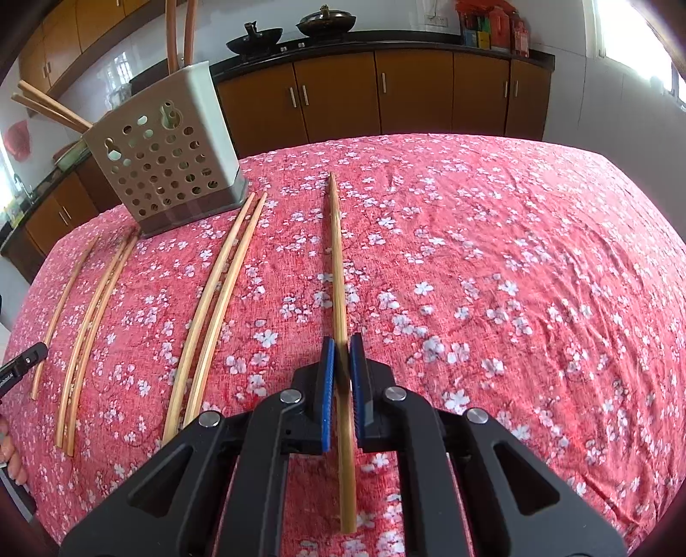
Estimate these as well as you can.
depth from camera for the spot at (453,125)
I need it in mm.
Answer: 1192 mm
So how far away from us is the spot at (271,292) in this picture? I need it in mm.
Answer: 159 mm
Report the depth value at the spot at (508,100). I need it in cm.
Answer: 103.7 cm
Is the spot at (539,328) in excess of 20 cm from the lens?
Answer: nope
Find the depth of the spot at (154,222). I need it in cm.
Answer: 22.2 cm
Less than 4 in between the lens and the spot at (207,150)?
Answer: nope
